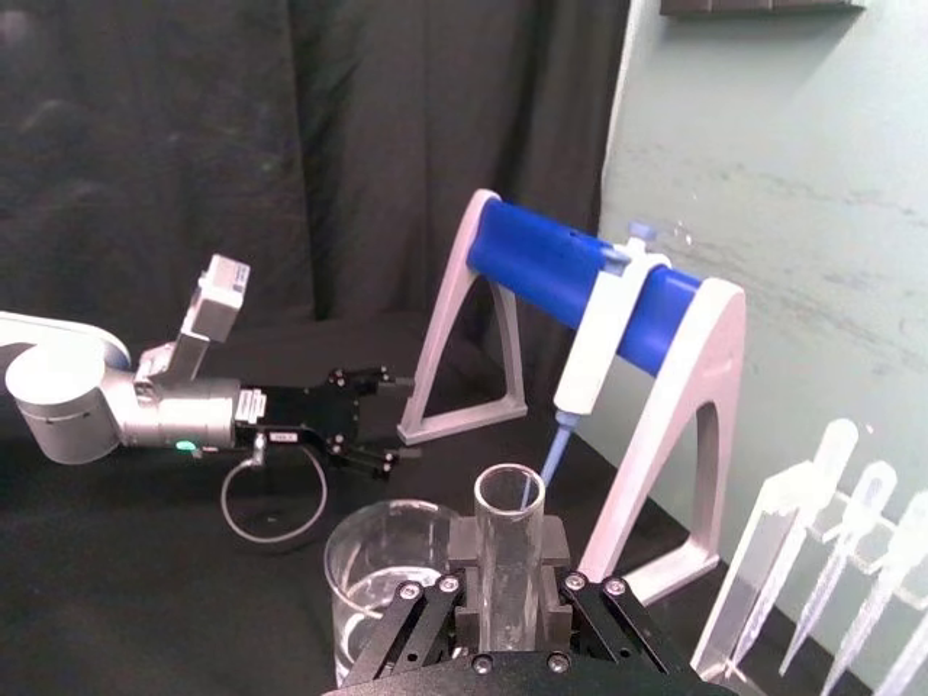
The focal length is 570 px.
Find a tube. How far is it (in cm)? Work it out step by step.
Pixel: (511, 525)
Edge pixels: (477, 557), (540, 557)
Size in pixels = 540 − 477 = 63 px
Physical size ≈ 1.5 cm
Distance from the camera = focal length × physical size / size in pixels = 570 × 1.5 / 63 = 13.6 cm
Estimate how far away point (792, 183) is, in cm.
69.6
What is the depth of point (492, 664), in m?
0.097
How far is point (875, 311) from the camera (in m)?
0.636
